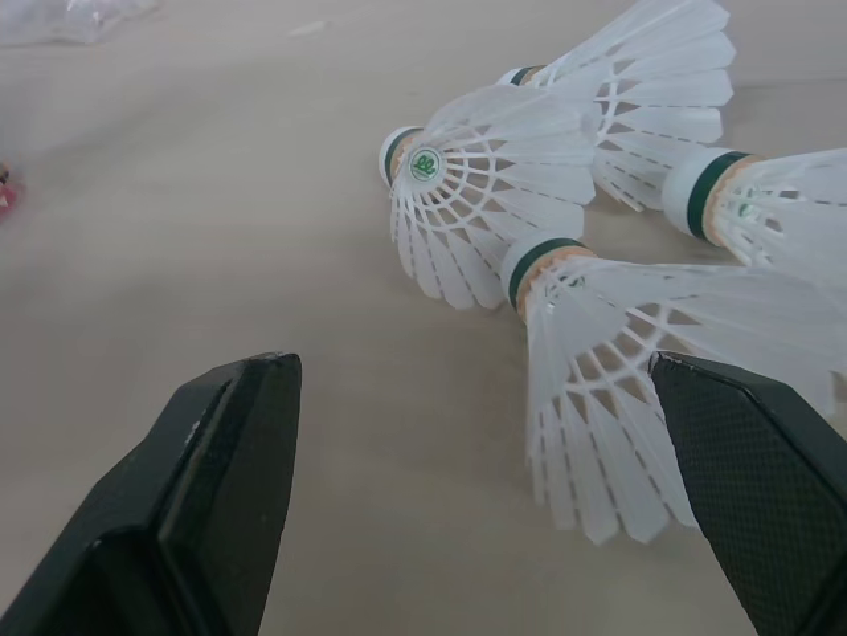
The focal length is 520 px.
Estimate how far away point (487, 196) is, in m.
0.162
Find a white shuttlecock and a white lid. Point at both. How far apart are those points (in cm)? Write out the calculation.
White shuttlecock: pixel (625, 486), depth ≈ 11.3 cm
White lid: pixel (678, 188), depth ≈ 14.7 cm
Offset in the image plane ≈ 7.9 cm
Depth offset = 14.7 - 11.3 = 3.4 cm
Distance = √(offset in the image plane² + depth offset²) = √(7.9² + 3.4²) = 8.6 cm
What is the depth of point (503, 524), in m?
0.113
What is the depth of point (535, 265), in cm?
13.5
